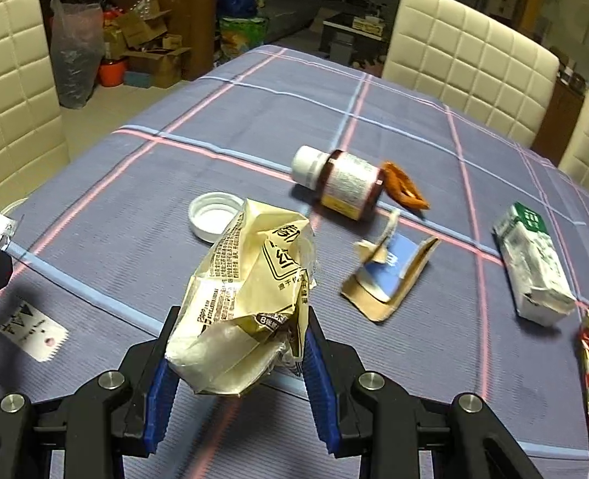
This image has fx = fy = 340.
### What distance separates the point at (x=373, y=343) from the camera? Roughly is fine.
194 millimetres.

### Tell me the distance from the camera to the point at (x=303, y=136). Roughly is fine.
337 millimetres.

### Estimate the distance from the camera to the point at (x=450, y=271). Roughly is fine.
250 millimetres.

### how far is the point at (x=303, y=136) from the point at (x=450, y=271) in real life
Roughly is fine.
194 millimetres.

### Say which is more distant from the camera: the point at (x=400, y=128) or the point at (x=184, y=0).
The point at (x=184, y=0).

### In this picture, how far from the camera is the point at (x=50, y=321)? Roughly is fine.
152 millimetres.

